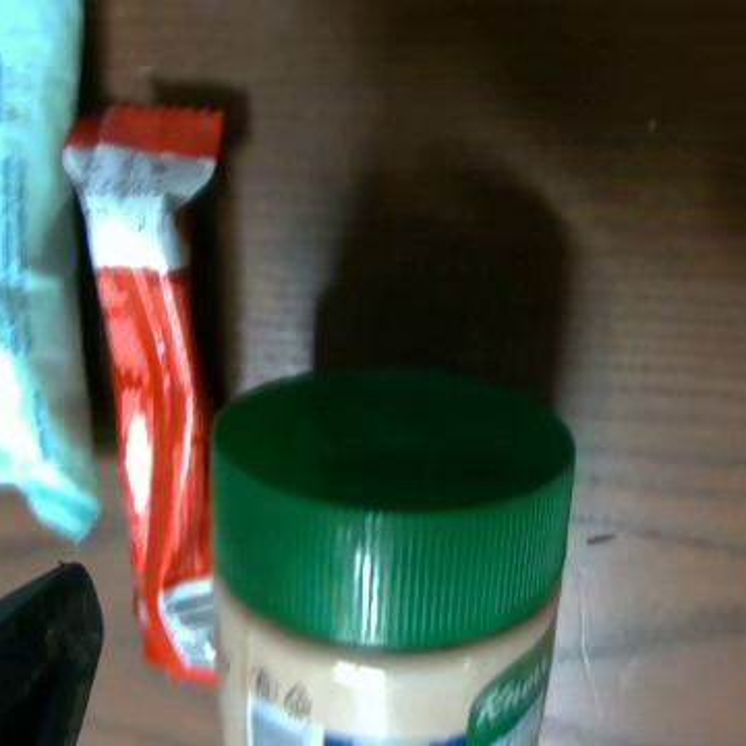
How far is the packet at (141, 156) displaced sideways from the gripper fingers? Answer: 55 millimetres left
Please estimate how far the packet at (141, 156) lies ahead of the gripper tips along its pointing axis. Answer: Approx. 65 millimetres
